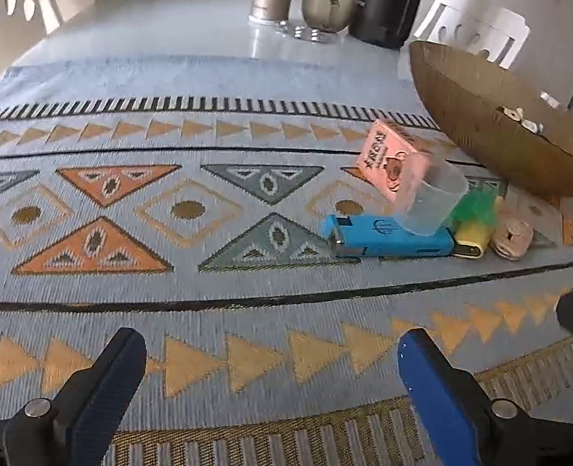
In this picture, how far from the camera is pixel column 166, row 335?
14.5 centimetres.
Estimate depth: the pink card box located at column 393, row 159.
23.2 centimetres.
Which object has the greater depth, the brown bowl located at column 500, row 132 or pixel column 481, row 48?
Pixel column 481, row 48.
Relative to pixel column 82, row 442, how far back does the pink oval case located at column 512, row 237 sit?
16.7 centimetres.
